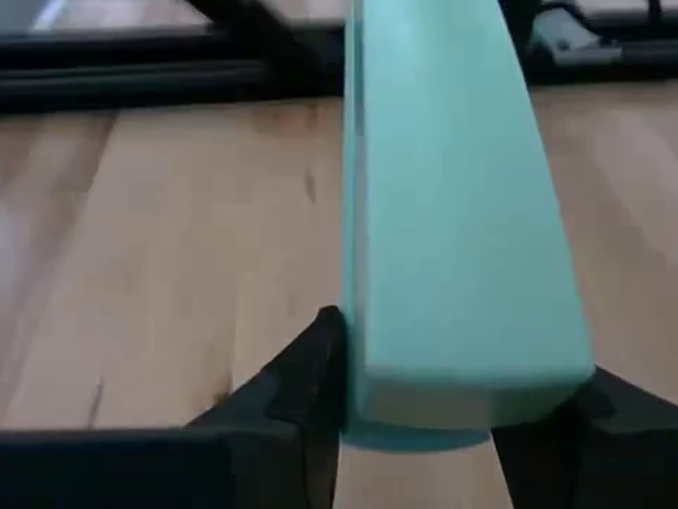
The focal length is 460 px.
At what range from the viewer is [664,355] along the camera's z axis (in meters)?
0.192

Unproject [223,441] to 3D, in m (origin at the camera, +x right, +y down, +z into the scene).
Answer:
(-0.009, 0.015, 0.037)

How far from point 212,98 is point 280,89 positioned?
48 millimetres

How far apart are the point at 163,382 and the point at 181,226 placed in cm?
9.0

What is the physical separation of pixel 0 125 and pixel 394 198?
1.153 ft

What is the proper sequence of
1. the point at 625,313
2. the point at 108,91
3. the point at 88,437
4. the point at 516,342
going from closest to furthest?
the point at 88,437, the point at 516,342, the point at 625,313, the point at 108,91

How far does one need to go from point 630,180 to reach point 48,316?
32.4 cm

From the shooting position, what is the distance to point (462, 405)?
6.3 cm

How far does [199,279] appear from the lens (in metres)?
0.230

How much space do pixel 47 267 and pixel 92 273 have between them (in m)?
0.025

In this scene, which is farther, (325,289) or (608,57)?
(608,57)

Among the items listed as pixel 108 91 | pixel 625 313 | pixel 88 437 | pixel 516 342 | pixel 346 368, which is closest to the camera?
pixel 88 437

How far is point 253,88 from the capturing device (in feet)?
1.075

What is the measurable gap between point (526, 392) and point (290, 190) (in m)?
0.225

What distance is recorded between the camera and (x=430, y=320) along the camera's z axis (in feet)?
0.201

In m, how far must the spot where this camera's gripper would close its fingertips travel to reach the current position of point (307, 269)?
0.128

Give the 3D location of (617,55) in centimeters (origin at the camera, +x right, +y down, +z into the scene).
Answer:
(21.1, -15.0, 32.8)

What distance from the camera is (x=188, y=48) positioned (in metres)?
0.332

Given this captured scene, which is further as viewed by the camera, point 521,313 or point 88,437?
point 521,313

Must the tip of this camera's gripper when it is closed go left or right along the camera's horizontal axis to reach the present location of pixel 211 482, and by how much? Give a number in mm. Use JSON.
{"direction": "left", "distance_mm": 28}

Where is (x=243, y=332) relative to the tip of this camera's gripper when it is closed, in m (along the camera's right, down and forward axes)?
(-0.061, 0.017, 0.101)

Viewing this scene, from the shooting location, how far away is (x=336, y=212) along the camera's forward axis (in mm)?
257

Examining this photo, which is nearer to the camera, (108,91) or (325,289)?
(325,289)

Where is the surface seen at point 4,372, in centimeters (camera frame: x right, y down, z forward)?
(-14.1, 5.0, 20.1)

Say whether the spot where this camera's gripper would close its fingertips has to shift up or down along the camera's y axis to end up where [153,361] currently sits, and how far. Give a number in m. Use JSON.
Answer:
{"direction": "down", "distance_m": 0.028}

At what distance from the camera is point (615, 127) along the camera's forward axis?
0.300m

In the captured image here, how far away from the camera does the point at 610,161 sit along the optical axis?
0.908 ft
